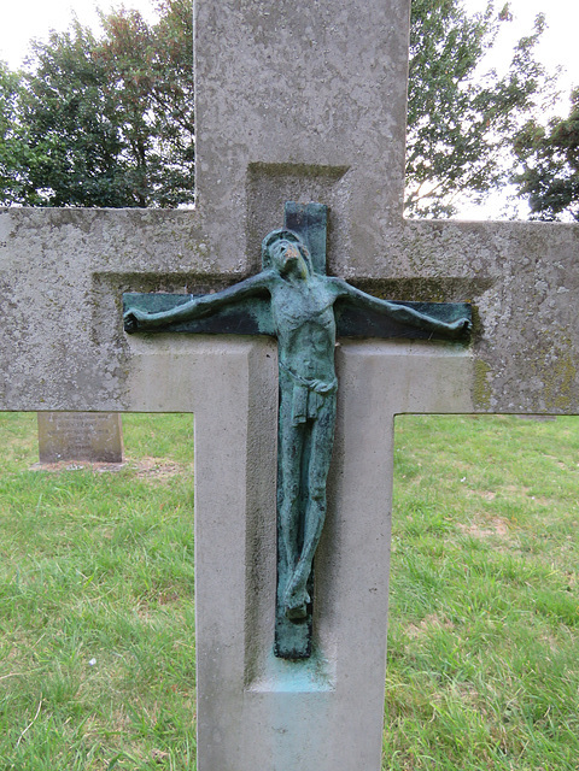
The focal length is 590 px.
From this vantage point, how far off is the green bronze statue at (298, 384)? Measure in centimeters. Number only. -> 64
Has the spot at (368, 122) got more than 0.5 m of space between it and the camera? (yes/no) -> Yes.
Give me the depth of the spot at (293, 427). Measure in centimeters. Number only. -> 64
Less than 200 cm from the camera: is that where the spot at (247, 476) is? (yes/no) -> Yes.
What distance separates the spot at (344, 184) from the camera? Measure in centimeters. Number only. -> 67
